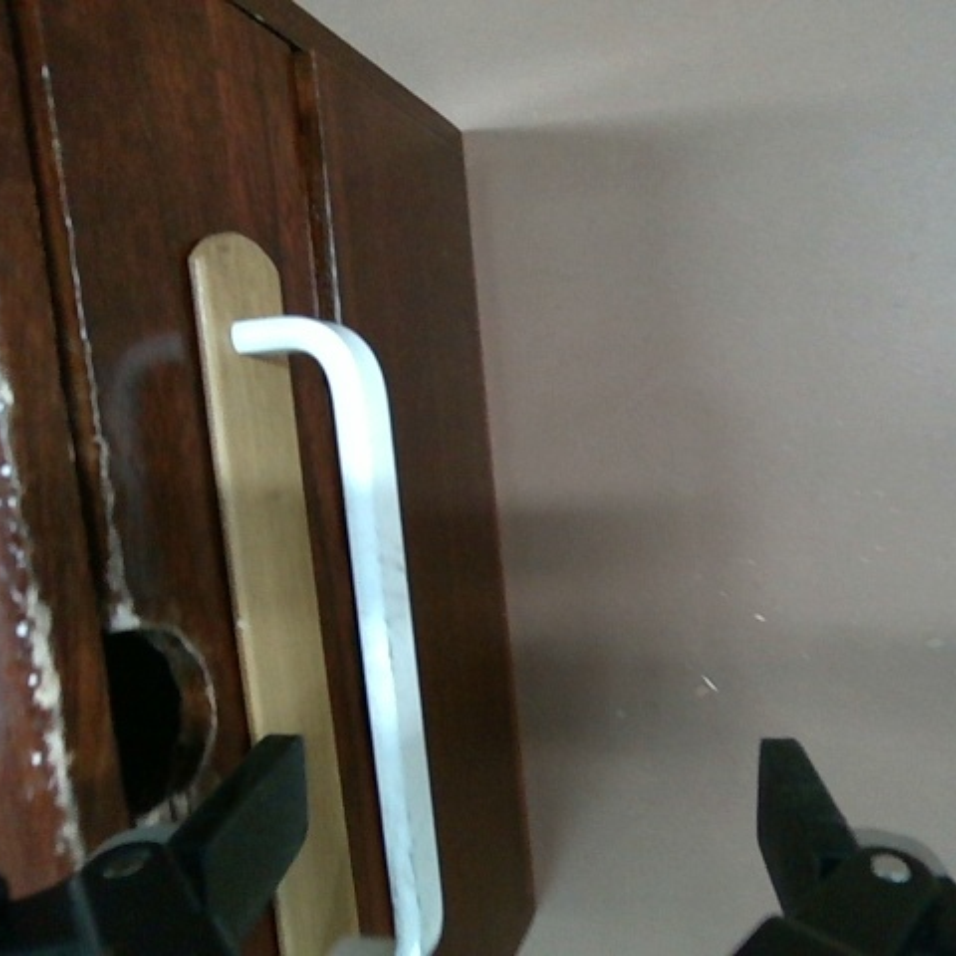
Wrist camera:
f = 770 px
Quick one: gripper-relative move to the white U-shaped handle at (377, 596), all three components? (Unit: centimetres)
4 cm left, 4 cm up, 1 cm forward

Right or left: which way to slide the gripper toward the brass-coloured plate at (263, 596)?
left

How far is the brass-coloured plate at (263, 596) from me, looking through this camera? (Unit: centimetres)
18 cm

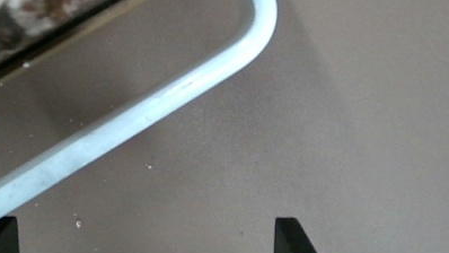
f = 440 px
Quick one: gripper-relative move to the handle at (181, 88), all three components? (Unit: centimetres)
1 cm right, 6 cm up, 2 cm back

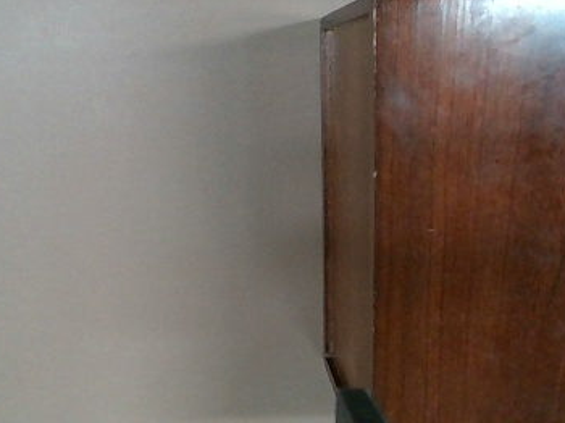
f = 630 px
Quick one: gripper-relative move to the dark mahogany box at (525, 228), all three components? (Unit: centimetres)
23 cm right, 1 cm up, 24 cm forward

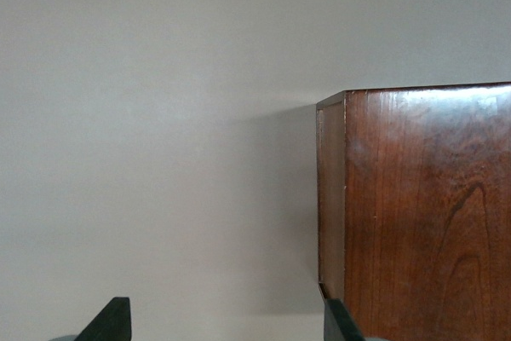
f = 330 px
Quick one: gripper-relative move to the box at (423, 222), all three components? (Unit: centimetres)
22 cm right, 0 cm up, 24 cm forward

